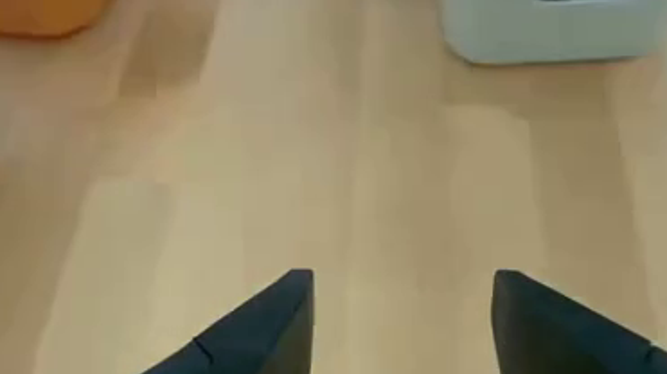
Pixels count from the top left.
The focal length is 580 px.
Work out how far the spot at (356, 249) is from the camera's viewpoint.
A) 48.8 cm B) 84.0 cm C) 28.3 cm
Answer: C)
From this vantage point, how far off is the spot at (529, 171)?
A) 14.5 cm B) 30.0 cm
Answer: B)
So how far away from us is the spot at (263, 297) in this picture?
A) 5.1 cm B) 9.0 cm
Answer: B)
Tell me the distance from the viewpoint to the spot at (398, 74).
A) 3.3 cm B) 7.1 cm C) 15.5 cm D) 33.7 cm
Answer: D)
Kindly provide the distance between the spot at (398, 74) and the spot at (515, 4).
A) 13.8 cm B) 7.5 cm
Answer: B)
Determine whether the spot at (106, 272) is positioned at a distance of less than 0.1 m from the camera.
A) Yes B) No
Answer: B)
